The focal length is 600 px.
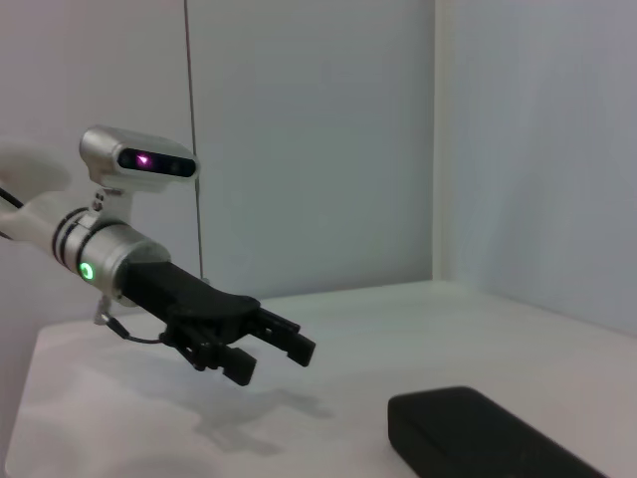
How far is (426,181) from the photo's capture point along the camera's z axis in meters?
0.934

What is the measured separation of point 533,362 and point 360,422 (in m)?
0.210

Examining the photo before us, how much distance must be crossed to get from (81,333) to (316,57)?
1.501ft

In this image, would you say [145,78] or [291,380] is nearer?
[291,380]

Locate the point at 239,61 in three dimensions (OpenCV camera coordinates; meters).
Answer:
(-0.109, -0.227, 0.766)

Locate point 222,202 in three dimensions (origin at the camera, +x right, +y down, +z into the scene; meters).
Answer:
(-0.136, -0.051, 0.797)

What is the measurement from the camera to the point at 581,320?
2.317 feet

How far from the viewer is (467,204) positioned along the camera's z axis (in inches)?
34.42

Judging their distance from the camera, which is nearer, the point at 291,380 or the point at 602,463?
the point at 602,463

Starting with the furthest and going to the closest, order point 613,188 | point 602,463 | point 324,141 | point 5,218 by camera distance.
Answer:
point 324,141 > point 613,188 > point 5,218 > point 602,463

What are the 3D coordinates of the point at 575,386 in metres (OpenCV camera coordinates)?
(0.217, 0.127, 0.528)

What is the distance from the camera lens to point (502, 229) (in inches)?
31.97

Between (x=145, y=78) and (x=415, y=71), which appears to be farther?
(x=415, y=71)

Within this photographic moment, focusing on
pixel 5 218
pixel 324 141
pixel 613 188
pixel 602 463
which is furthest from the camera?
pixel 324 141

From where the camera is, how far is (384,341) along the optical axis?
66.7cm

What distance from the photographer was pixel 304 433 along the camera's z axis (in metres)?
0.456

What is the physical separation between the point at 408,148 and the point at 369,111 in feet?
0.292

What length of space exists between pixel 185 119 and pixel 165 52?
0.081 m

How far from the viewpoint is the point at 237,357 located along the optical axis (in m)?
0.401

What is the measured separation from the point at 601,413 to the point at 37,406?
45.7cm

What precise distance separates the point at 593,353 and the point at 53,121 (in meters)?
0.634

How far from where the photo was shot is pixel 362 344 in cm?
66.0

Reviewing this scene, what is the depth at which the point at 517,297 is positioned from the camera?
2.629ft
